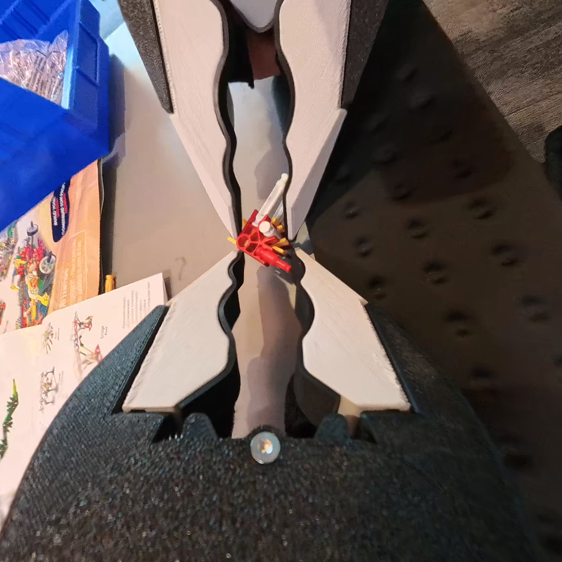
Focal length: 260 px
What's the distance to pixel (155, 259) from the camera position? 8.2 inches.
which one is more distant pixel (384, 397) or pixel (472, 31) Pixel (472, 31).
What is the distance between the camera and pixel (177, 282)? 7.6 inches.
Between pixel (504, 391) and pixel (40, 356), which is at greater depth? Pixel (40, 356).
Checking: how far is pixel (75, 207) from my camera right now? 9.6 inches.
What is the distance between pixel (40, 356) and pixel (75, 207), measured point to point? 5.5 inches.
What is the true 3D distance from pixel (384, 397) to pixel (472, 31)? 59.3 inches.
